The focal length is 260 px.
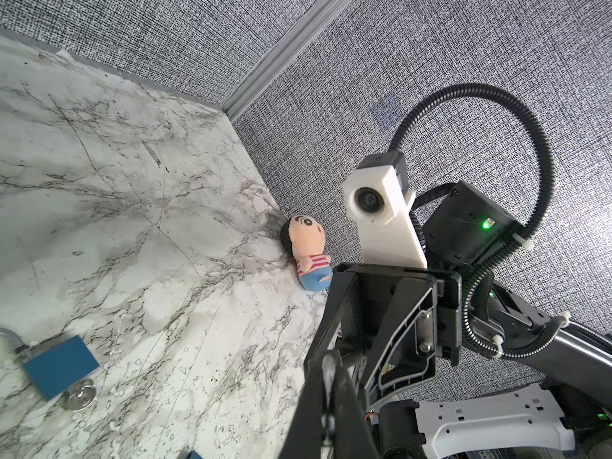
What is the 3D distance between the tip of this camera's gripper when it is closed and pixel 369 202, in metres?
0.110

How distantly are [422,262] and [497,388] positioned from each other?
70.8 cm

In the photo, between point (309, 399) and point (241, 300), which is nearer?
point (309, 399)

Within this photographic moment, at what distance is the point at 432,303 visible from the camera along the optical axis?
0.162m

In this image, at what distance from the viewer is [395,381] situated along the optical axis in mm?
151

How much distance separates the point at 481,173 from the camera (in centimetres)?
56.8

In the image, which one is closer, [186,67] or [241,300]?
[241,300]

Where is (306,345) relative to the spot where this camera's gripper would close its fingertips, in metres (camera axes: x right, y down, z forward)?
(-0.004, 0.165, 0.419)

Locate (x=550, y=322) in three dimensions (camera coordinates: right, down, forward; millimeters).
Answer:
(264, 93, 254)

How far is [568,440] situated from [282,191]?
0.713m

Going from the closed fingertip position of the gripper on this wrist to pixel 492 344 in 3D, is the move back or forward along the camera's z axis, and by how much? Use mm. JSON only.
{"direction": "forward", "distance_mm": 139}

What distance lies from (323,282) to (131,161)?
40.3 centimetres

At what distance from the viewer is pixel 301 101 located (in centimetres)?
70.1

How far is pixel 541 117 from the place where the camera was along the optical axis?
510mm

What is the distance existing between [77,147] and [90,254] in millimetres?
143

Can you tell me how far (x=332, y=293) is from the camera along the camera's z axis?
0.186 m

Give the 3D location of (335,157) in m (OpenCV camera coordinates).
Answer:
(0.084, -0.180, 0.689)

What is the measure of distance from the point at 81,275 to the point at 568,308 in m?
0.886

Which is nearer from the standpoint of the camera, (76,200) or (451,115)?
(76,200)

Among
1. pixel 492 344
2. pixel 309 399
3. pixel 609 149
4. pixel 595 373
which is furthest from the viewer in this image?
pixel 609 149

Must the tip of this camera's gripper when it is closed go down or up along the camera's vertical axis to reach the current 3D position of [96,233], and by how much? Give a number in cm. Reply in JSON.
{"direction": "up", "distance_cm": 4.8}

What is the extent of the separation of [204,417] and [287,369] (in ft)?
0.541

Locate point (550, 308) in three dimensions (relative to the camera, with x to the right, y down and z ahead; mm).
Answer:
(576, 173, 555)

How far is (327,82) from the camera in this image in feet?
2.190

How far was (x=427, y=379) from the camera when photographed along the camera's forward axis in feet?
0.533

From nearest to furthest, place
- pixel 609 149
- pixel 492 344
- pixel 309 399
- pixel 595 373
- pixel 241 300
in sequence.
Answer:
pixel 309 399 → pixel 492 344 → pixel 595 373 → pixel 241 300 → pixel 609 149

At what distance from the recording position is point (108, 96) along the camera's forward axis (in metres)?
0.435
